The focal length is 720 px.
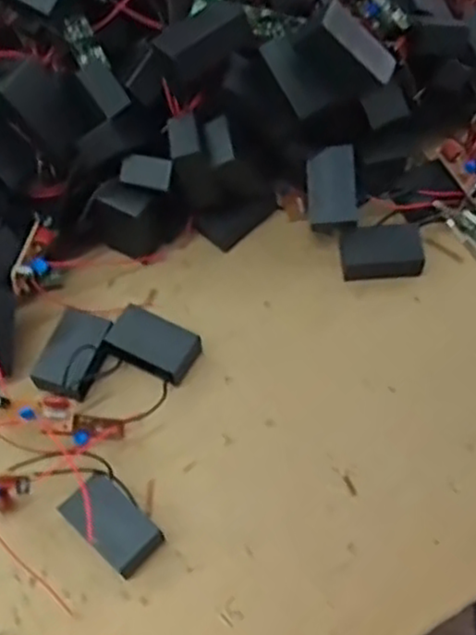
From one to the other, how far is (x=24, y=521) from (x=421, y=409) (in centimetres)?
22.3

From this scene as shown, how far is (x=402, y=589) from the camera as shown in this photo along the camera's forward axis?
0.342m

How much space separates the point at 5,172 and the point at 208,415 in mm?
179

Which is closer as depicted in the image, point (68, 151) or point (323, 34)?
point (323, 34)

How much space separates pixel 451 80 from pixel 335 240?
0.407 feet

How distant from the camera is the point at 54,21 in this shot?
1.367 feet

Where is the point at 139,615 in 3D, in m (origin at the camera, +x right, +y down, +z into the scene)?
(-0.048, 0.146, 0.343)

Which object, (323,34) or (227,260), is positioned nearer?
(323,34)

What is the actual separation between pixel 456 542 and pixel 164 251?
0.802 feet

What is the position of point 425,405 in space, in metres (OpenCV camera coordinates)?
(0.106, 0.051, 0.399)

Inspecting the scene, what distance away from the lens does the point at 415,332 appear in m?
0.421

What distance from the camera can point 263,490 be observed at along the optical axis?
37.6 cm

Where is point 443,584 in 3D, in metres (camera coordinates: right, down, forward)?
(0.101, 0.132, 0.341)

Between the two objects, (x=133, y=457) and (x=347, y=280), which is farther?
(x=347, y=280)

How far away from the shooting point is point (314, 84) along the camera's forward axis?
40.3 cm

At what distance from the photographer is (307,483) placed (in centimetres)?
37.5

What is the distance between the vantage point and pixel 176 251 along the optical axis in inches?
18.07

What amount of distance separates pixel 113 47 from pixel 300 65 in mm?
119

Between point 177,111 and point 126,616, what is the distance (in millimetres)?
271

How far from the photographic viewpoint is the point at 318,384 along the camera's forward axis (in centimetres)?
40.3

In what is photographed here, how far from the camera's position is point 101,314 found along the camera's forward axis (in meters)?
0.426
